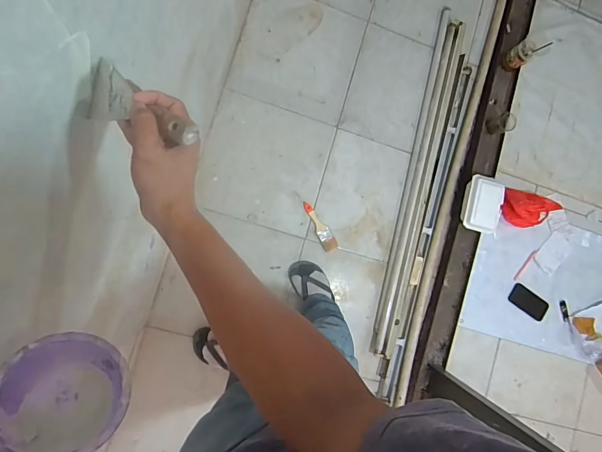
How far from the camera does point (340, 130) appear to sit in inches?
53.80

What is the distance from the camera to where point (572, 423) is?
1.44 metres

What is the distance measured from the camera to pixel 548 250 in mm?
1474

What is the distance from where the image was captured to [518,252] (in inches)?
56.16

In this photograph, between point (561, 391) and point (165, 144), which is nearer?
point (165, 144)

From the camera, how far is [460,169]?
1.40 m

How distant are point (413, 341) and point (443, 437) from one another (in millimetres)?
1184

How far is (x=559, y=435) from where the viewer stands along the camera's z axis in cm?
142.9

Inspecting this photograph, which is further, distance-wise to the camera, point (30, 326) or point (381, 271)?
point (381, 271)

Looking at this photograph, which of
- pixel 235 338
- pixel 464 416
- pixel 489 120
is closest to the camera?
pixel 464 416

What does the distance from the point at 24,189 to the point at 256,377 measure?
28.8 centimetres

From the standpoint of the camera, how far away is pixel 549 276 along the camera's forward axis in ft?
4.85

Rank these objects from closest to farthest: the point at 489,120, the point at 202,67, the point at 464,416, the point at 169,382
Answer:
1. the point at 464,416
2. the point at 202,67
3. the point at 169,382
4. the point at 489,120

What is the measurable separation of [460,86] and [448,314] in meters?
0.81

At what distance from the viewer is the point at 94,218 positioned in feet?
1.98

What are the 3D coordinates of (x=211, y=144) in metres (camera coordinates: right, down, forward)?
(-0.291, -0.267, 1.313)

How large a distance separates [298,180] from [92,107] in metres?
0.89

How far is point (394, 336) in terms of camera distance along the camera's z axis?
4.408ft

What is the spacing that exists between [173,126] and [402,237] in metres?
1.08

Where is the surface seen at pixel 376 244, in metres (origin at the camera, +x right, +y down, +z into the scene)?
(0.264, 0.063, 1.360)

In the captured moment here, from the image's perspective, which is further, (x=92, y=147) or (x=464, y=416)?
(x=92, y=147)

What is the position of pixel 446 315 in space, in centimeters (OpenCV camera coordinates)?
(51.5, 31.5, 137.7)

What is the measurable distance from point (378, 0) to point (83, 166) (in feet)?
4.15
